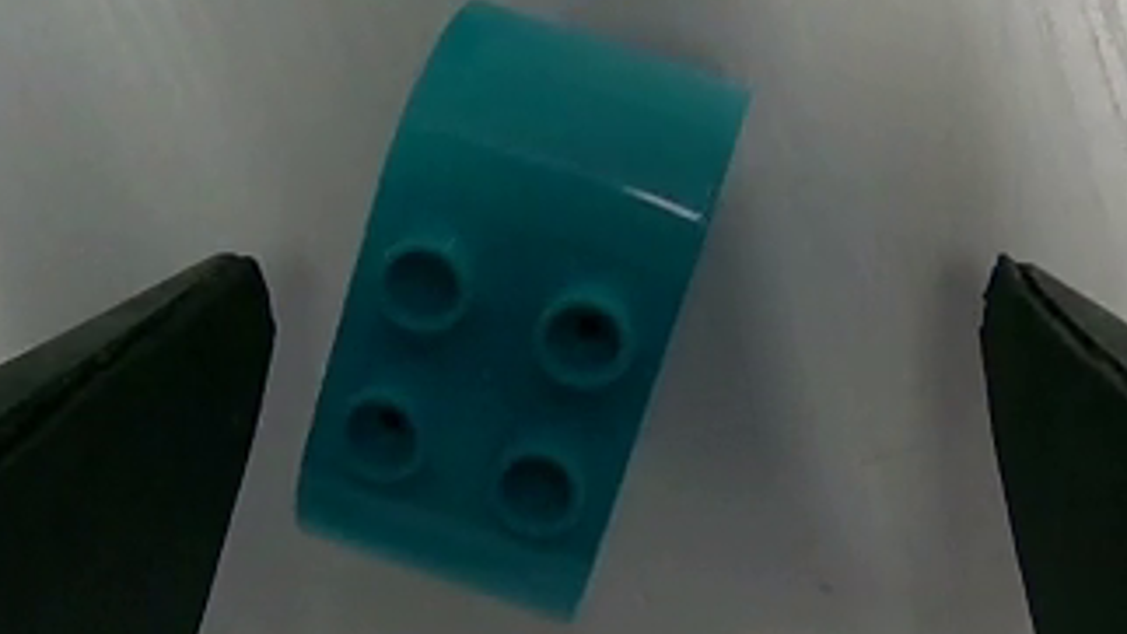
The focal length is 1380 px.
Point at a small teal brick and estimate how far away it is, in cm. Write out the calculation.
Pixel: (558, 155)
Edge pixels: (423, 567), (599, 38)
Span in pixels = sqrt((599 - 423)^2 + (567 - 38)^2) = 558 px
True span ≈ 5.7 cm
Distance = focal length * true span / span in pixels = 1380 * 5.7 / 558 = 14.1 cm
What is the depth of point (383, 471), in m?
0.134
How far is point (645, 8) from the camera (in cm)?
16.4
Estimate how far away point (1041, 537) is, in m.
0.129
